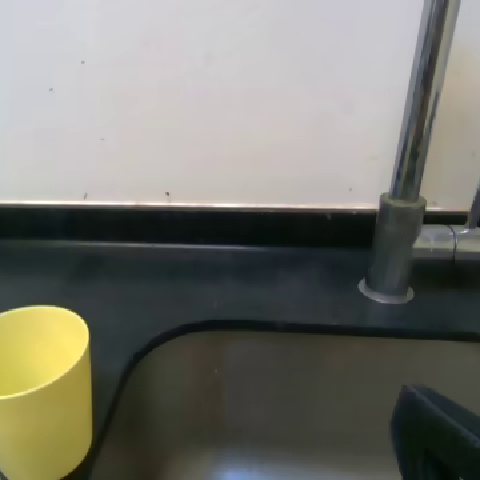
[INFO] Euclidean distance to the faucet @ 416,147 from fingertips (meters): 0.34
